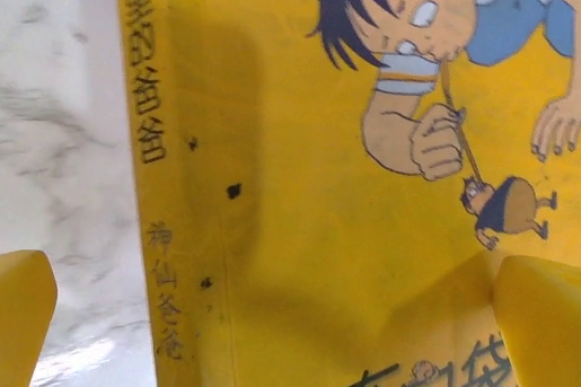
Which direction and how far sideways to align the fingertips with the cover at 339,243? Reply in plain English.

To line the gripper up with the cover at 339,243, it needs to move 0.012 meters to the right.

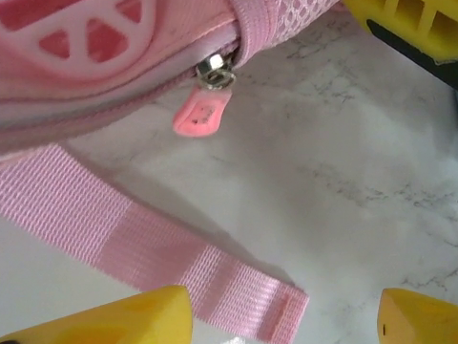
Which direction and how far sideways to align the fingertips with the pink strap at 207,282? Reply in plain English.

To line the gripper up with the pink strap at 207,282, it needs to move 0.030 meters to the left.

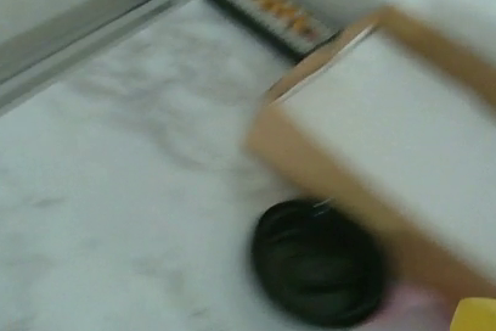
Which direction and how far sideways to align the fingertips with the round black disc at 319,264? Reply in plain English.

To line the gripper up with the round black disc at 319,264, it needs to move 0.067 meters to the right.

